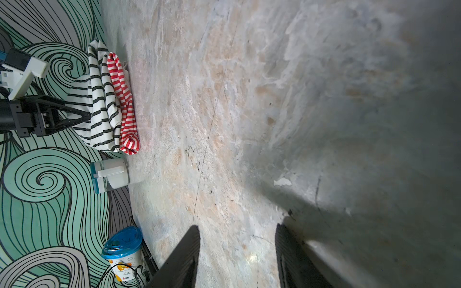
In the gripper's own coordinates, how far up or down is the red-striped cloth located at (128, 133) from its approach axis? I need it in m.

Move 0.043 metres down.

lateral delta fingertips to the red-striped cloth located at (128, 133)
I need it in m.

I'd say 0.208 metres left.

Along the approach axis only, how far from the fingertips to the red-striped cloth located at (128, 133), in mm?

Approximately 232 millimetres.

